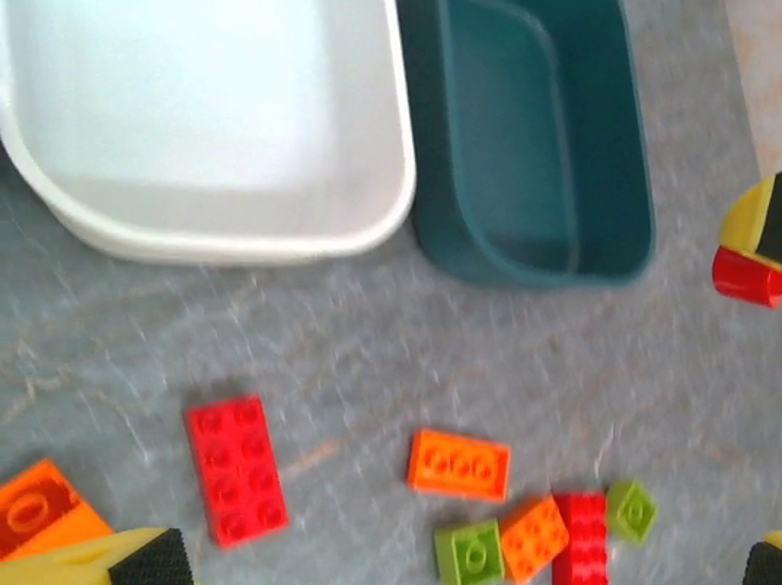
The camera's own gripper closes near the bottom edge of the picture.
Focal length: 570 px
What left-right and up-down translation of the end effector aligns it with the white tub located at (206,112), leaving depth alone?
Answer:
134mm to the left, 52mm up
how much further does the gripper need to advance to be level with the white tub located at (206,112)
Answer:
241mm
